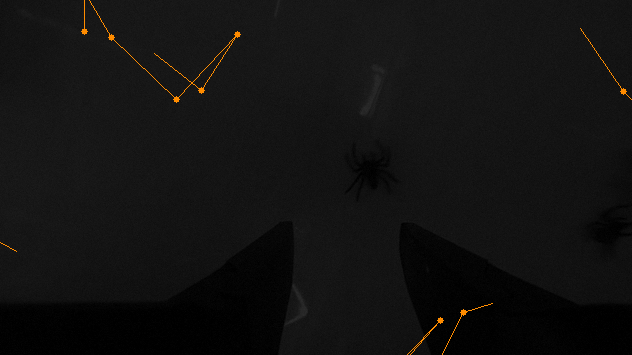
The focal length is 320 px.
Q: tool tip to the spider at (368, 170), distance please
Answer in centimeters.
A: 7.4
